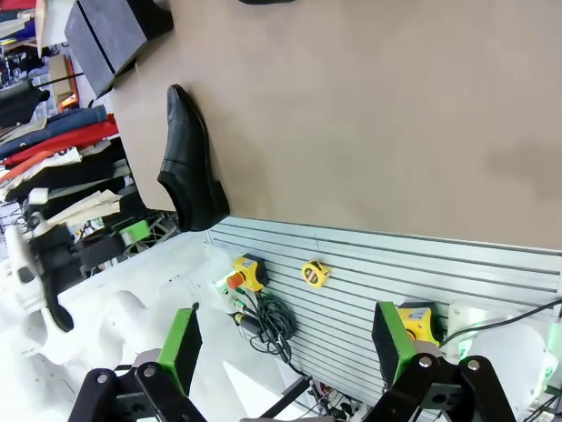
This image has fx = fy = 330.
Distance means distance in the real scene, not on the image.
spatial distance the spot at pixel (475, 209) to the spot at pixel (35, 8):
4.237 m
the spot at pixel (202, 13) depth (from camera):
0.460 m
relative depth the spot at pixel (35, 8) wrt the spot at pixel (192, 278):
1.476 m
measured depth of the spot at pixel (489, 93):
0.236 m
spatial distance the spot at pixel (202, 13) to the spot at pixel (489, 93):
0.440 m
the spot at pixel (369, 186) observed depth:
0.376 m
